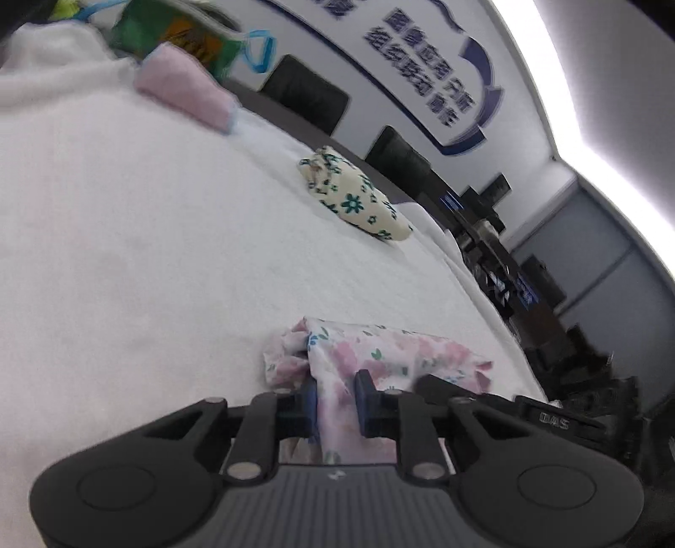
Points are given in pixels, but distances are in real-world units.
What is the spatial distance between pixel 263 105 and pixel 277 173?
0.448 m

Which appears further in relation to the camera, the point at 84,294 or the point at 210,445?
the point at 84,294

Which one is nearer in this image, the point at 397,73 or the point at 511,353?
the point at 511,353

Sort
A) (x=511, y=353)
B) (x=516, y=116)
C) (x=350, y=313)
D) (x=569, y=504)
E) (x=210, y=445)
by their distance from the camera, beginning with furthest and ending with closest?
(x=516, y=116)
(x=511, y=353)
(x=350, y=313)
(x=210, y=445)
(x=569, y=504)

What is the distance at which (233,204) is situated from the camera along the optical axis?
10.43 inches

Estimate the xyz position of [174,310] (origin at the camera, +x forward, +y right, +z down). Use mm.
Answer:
(155, -89, 2)

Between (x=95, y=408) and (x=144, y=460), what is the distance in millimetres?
68

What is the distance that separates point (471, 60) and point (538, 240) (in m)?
2.525

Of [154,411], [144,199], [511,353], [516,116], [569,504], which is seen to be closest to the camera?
[569,504]

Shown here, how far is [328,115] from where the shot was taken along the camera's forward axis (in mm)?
1455

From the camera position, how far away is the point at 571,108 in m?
2.289

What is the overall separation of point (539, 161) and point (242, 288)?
4655 millimetres

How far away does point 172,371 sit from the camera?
0.434ft

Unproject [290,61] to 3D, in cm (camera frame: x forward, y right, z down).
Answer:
(121.8, -24.7, -123.5)

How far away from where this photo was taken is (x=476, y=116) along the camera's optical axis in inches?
105.54

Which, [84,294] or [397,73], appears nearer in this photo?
[84,294]

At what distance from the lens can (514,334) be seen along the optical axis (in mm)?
1007

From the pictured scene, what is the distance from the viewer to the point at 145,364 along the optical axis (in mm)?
124

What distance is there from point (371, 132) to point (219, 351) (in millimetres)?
2972

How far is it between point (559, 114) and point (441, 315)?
12.956 ft

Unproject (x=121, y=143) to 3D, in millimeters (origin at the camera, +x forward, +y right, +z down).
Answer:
(200, -192, -144)

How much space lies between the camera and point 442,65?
215.7 centimetres

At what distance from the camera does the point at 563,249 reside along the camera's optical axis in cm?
336.4
